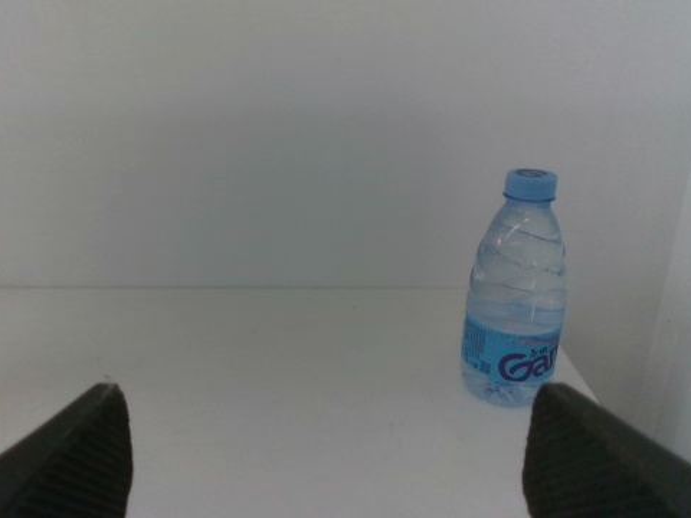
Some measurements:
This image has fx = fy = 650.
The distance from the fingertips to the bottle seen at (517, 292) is 34.9 cm.
